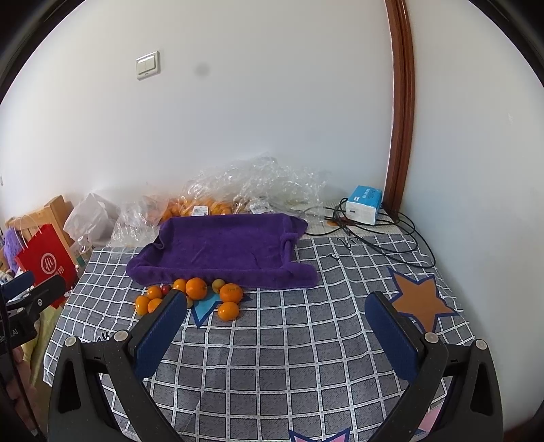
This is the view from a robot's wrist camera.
The picture puts the blue-and-white box located at column 364, row 204 at a depth of 0.531m.
In camera coordinates, the surface at column 236, row 259 has a depth of 0.451m.
Along the camera's viewing axis, the surface at column 256, row 247 is 0.484m out.
Seen from the camera, the surface at column 437, row 298 lies at a depth of 0.318m.
The camera's distance to the surface at column 285, row 121 is greater than its distance to the surface at column 335, row 372 by 0.324m.
In camera coordinates, the surface at column 129, row 100 has a depth of 0.471m.
The estimated depth of the surface at column 107, row 172 from the camera is 0.604m.
